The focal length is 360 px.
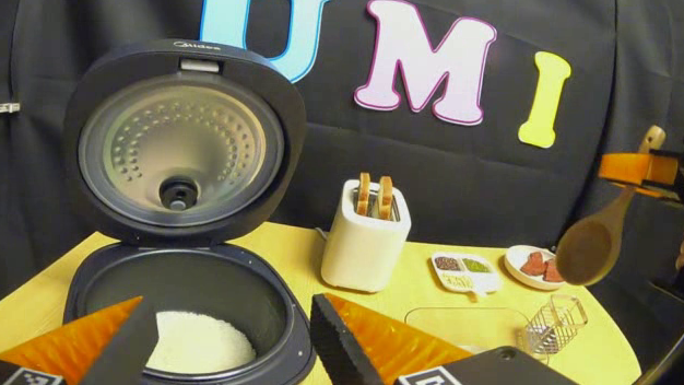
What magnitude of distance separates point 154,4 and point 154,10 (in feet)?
0.056

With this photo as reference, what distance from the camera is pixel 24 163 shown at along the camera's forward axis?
655 mm

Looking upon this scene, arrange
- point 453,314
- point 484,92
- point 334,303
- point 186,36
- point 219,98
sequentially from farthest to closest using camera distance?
1. point 484,92
2. point 186,36
3. point 453,314
4. point 219,98
5. point 334,303

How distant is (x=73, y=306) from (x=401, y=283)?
1.921ft

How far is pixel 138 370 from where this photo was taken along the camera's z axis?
0.344 feet

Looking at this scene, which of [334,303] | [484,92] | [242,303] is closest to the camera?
[334,303]

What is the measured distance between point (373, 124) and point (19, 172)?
972mm

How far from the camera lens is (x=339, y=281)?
62.6cm

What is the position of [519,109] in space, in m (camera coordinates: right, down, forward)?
(0.517, -0.228, 0.873)

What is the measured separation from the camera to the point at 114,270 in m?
0.306

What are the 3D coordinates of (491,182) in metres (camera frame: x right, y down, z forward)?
(0.430, -0.017, 0.936)

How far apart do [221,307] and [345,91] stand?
23.94 inches

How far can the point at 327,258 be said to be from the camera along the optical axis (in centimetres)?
64.0

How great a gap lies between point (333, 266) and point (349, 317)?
0.499 metres

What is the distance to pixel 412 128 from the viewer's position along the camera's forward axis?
852 mm

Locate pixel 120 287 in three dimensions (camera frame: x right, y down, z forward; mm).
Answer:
(-230, 129, 316)

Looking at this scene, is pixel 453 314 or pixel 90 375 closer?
pixel 90 375

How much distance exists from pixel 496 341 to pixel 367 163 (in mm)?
560

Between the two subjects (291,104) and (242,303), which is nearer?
(291,104)

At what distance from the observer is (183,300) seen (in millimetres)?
397

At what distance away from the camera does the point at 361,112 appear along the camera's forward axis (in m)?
0.820

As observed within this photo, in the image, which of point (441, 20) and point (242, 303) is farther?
point (441, 20)

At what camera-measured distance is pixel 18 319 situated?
0.303 m
